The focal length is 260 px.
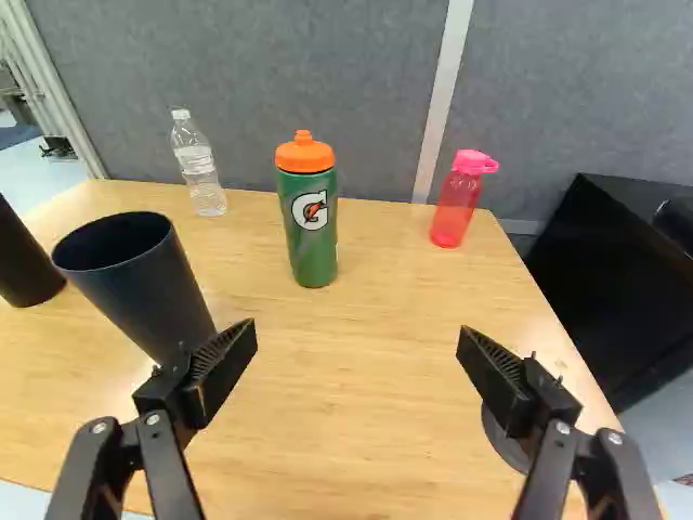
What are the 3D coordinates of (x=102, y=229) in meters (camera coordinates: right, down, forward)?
(-0.242, -0.040, 0.245)

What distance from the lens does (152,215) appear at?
25.4 cm

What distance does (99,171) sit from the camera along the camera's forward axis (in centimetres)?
68.0

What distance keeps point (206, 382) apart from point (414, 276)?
0.37 metres

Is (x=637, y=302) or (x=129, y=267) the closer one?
(x=129, y=267)

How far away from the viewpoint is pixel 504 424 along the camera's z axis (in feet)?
0.41

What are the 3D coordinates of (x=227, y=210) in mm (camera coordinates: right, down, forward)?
(-288, -137, 588)

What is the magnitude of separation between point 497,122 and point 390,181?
25.4 centimetres

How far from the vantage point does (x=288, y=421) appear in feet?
0.90

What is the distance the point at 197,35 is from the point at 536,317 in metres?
0.79

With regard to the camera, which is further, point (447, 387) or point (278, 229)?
point (278, 229)

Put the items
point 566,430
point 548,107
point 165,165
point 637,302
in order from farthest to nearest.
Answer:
1. point 165,165
2. point 548,107
3. point 637,302
4. point 566,430

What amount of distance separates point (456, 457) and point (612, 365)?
1.371 ft

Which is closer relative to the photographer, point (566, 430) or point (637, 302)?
point (566, 430)

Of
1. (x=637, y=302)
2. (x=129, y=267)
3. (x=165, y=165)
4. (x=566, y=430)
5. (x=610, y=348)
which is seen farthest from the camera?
(x=165, y=165)

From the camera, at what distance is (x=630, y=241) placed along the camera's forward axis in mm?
444

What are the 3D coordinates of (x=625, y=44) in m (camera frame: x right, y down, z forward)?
(0.487, -0.407, 0.435)

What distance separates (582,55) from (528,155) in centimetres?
18.4

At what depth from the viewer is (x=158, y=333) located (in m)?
0.26

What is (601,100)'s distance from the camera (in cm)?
49.5

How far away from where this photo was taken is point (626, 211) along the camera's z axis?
457 millimetres

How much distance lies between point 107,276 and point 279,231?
0.35 metres

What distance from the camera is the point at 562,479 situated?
8.6 centimetres
